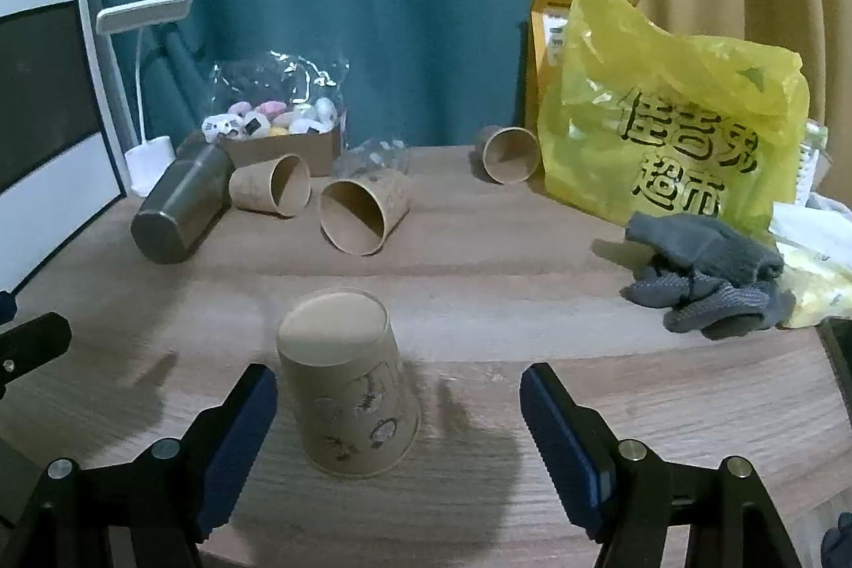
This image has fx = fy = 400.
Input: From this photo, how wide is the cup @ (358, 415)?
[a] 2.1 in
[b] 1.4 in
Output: [a]
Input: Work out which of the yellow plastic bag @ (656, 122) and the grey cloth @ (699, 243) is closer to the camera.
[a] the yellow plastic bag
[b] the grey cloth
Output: [b]
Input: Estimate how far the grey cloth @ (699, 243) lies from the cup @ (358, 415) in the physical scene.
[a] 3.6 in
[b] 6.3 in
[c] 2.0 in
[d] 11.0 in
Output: [d]
